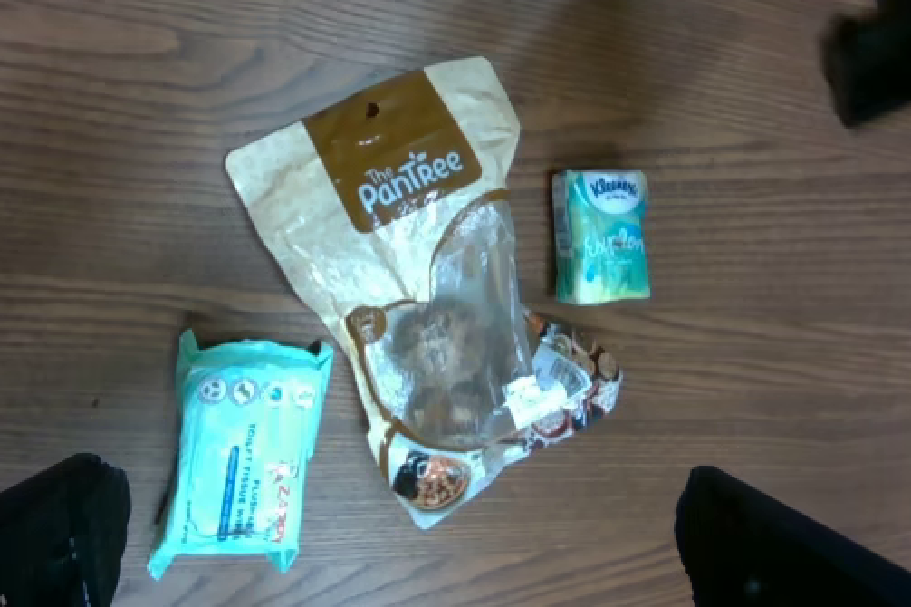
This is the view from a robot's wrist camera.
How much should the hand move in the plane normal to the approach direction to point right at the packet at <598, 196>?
Shift 11.1 centimeters right and 2.8 centimeters down.
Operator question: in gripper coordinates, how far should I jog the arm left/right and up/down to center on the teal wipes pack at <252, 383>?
Go 7.2 centimeters left and 10.2 centimeters down.
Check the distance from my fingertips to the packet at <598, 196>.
About 26.6 centimeters.
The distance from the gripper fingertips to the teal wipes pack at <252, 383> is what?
21.1 centimeters from the fingertips.
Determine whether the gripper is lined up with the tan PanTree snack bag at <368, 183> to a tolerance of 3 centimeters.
Yes
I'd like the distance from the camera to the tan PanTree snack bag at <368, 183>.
Depth: 28.5 centimeters.
